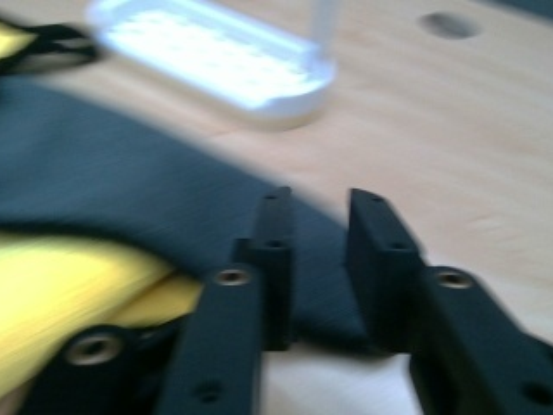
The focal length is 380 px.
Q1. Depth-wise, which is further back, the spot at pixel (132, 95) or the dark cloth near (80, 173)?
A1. The spot at pixel (132, 95).

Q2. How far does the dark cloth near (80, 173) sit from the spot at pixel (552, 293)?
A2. 23.0 centimetres.

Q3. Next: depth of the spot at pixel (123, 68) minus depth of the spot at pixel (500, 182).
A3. 3.3 centimetres.

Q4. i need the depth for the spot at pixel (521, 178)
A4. 22.4 centimetres.

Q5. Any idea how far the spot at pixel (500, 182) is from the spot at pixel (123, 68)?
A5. 25.2 centimetres.

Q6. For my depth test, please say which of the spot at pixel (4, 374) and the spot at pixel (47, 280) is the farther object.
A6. The spot at pixel (47, 280).

